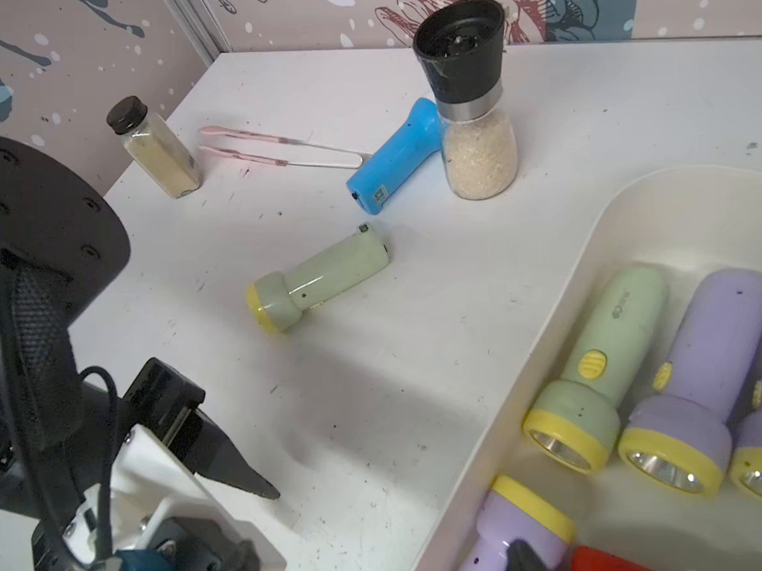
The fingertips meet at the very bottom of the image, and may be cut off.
Am I, at my fingertips, closer than 600 millimeters to the spice jar seen at (459, 37)?
A) No
B) Yes
-> B)
